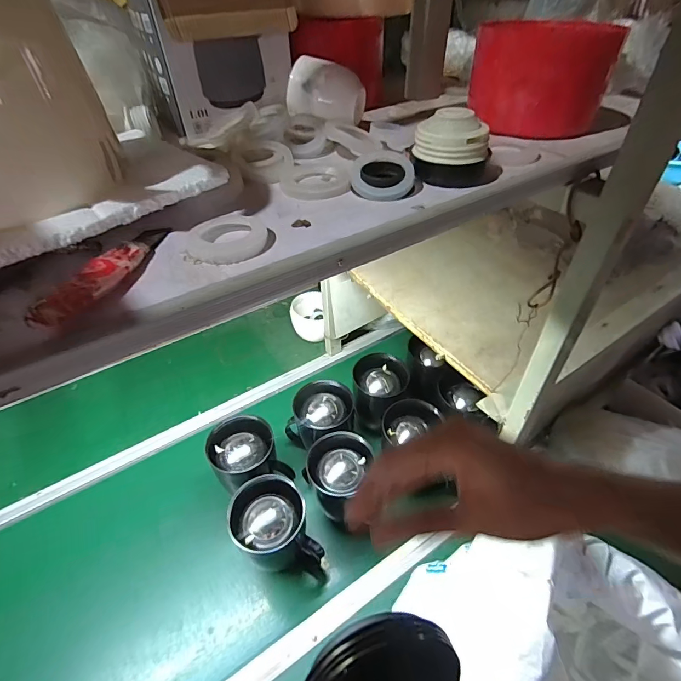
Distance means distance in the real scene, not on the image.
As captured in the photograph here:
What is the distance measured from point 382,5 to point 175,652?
1.05 m

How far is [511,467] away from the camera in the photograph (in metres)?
0.23

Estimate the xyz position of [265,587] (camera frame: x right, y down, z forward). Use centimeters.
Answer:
(-14.0, 46.3, 74.7)

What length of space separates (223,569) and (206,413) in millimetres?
403

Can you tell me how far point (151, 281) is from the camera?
0.865 feet

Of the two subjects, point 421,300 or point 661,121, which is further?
point 421,300

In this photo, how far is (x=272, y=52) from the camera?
18.48 inches

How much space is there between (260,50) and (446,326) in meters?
0.56

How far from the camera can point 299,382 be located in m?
1.13

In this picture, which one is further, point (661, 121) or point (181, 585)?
point (181, 585)

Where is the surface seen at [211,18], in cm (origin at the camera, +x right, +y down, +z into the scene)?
(-13.4, -33.6, 40.7)

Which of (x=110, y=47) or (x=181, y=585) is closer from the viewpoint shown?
(x=110, y=47)

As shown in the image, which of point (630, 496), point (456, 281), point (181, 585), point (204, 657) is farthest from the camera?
point (456, 281)

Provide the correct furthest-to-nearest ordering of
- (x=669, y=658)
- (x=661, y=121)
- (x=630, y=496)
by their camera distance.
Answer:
(x=669, y=658)
(x=661, y=121)
(x=630, y=496)

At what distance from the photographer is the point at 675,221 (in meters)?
1.03

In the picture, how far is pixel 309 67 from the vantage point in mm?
443

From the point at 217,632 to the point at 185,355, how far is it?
72.3cm

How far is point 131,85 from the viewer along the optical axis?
17.75 inches

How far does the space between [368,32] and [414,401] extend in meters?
0.62

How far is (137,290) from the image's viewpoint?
0.26 m

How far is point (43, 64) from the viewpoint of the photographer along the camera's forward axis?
0.28 meters

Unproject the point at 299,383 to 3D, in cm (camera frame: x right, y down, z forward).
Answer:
(-11.7, 12.4, 113.1)

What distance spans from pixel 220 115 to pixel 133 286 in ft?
1.06
